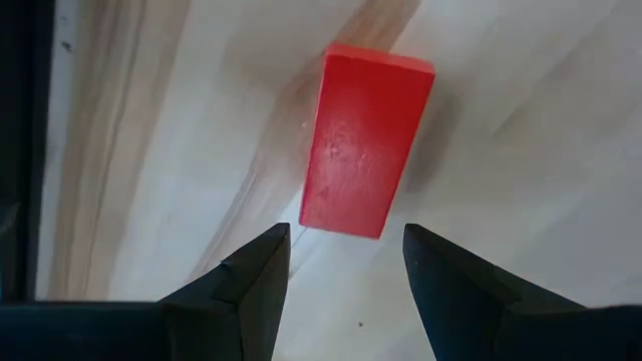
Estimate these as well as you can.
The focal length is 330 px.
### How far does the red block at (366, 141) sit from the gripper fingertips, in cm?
The red block at (366, 141) sits 3.4 centimetres from the gripper's fingertips.

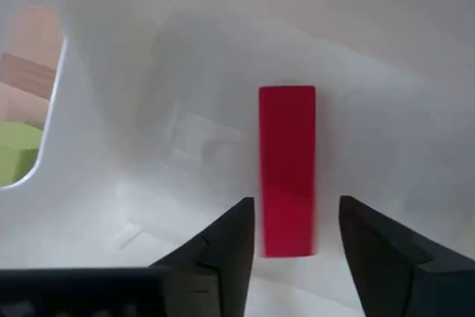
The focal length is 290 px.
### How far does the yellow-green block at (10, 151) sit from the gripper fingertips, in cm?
The yellow-green block at (10, 151) sits 13.3 centimetres from the gripper's fingertips.

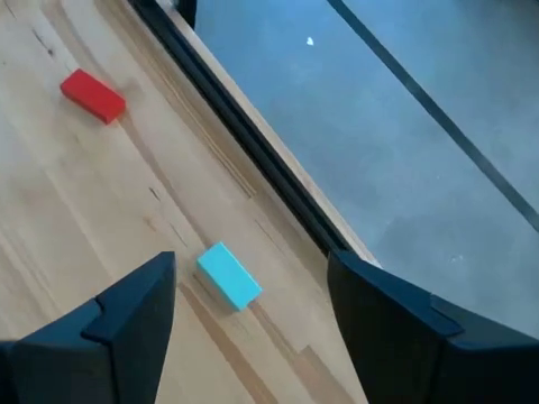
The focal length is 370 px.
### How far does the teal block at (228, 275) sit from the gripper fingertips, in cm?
The teal block at (228, 275) sits 23.2 centimetres from the gripper's fingertips.

